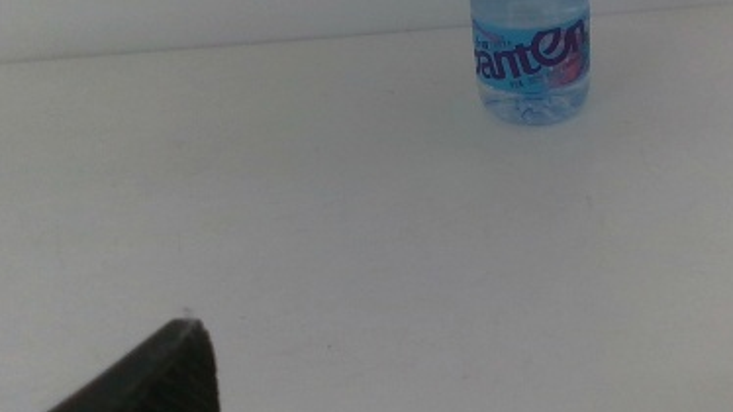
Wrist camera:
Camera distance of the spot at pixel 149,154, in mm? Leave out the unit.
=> 524
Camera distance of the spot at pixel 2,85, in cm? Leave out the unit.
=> 62.0
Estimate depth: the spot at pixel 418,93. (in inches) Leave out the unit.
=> 21.5
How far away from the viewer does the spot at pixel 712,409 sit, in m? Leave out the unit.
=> 0.309
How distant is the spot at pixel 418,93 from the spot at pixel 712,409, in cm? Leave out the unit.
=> 29.1
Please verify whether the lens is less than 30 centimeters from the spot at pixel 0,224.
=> no
